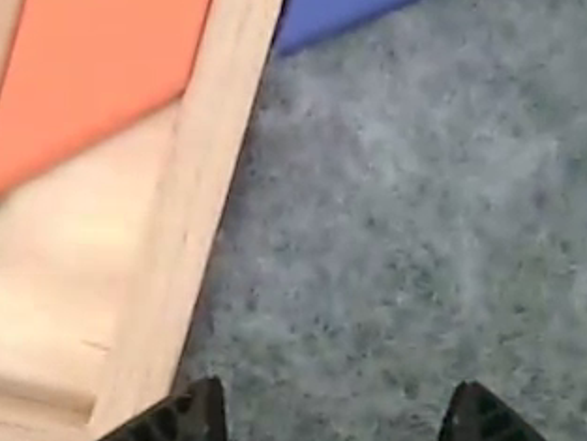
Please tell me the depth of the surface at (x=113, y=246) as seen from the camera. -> Maybe 132 mm.
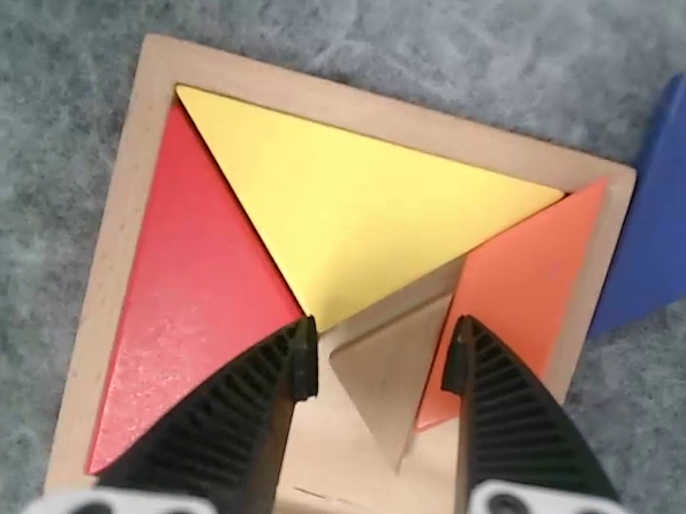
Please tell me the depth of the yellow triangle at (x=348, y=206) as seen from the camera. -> Maybe 127 mm.
